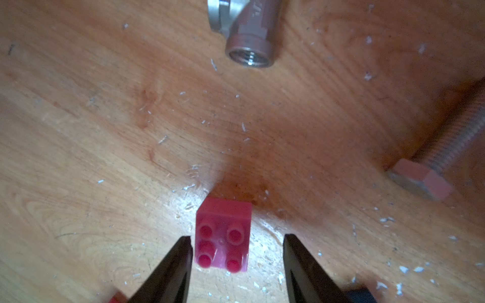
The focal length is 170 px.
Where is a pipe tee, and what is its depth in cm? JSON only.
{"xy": [249, 33], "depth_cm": 8.0}
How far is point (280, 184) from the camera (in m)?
0.110
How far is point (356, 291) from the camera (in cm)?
11.1
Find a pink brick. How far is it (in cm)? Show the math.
Position in the image: (223, 235)
Endpoints: (195, 233), (249, 237)
Size in pixels = √((249 − 195)² + (237 − 233)²) = 54 px
Actual size ≈ 2.9 cm
Distance from the camera = focal length × actual size / size in pixels = 170 × 2.9 / 54 = 9.1 cm
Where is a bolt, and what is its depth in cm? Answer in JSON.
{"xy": [419, 181], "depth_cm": 8.2}
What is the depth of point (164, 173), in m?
0.119
